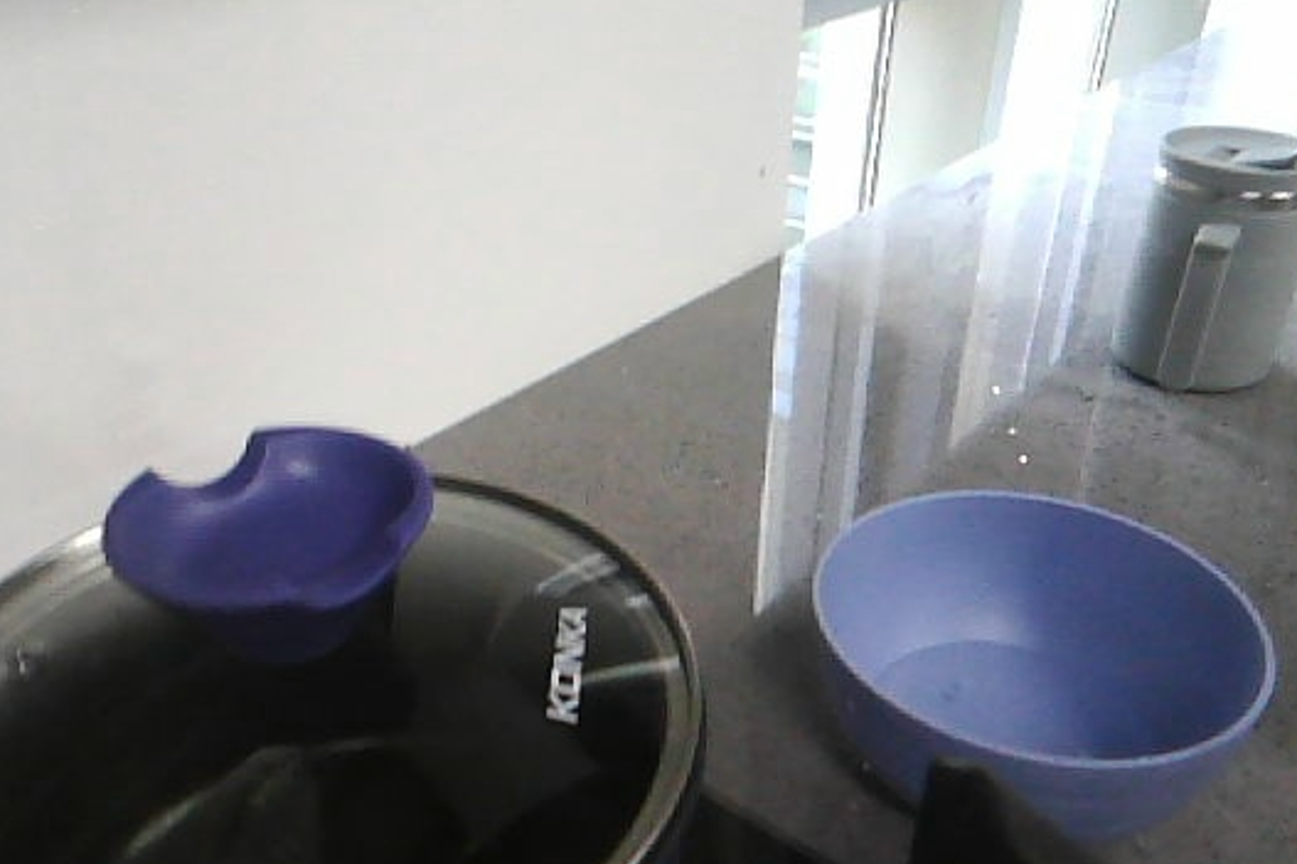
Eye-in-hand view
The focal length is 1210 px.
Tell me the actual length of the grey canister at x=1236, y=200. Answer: 14.3 cm
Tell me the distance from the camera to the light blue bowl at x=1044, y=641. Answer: 47.8 cm
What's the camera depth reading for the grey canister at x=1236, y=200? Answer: 62.4 cm
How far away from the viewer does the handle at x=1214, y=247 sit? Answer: 62.5 cm
